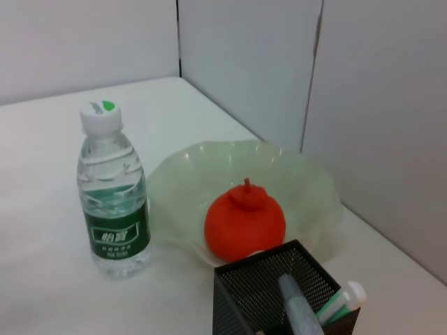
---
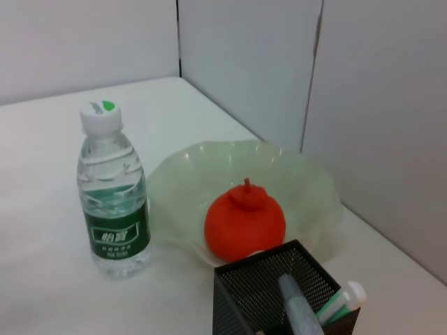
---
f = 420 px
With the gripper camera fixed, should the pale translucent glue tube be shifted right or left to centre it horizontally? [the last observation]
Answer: Left
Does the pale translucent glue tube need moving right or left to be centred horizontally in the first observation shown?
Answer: Left
